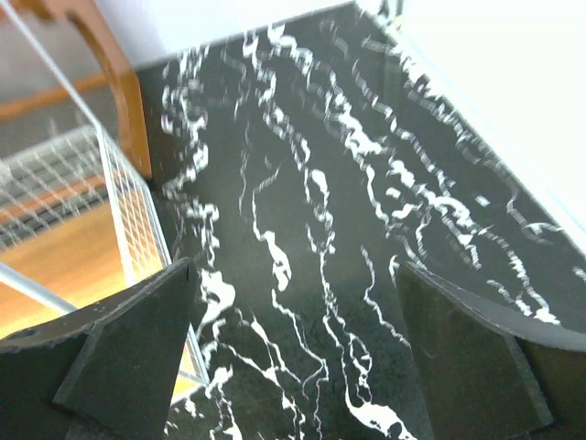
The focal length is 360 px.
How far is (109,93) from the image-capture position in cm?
41.9

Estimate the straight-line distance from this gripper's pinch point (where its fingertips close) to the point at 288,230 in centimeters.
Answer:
14.7

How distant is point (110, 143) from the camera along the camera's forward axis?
28.6 cm

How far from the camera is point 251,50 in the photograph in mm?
449

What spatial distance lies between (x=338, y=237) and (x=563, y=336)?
21.4cm

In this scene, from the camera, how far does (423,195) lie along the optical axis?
0.967 ft

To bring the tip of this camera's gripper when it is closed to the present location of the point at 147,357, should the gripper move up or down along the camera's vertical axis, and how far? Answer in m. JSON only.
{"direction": "down", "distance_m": 0.019}

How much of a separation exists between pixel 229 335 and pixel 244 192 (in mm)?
128

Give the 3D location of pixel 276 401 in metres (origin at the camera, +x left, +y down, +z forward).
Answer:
(0.013, 0.112, 0.227)

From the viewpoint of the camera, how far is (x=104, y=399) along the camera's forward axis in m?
0.080

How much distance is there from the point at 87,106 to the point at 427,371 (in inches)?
17.50

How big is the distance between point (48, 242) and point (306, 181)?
9.15 inches

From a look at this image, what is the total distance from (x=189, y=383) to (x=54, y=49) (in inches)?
16.45

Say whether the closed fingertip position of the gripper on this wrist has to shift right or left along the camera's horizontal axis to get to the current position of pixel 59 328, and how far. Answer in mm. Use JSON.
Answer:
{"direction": "left", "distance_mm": 50}

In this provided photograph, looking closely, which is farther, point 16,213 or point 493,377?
point 16,213

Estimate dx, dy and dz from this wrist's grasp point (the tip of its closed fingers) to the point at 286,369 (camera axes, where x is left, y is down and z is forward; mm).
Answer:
(5, 77, 87)

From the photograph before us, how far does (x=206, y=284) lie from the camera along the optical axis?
11.01 inches

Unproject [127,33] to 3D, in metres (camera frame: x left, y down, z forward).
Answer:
(0.207, -0.233, 0.435)

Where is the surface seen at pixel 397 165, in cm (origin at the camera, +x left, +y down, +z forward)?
(-8.9, -5.1, 31.6)

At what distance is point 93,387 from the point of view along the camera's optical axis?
0.250 feet

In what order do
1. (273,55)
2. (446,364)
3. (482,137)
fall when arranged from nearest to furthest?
(446,364), (482,137), (273,55)

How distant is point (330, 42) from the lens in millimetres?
434

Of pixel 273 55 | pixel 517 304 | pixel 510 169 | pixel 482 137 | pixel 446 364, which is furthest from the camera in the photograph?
pixel 273 55

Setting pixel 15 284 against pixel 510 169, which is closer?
pixel 15 284

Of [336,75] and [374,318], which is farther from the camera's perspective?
[336,75]

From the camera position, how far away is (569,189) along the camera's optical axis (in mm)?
275

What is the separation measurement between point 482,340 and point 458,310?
0.013 m
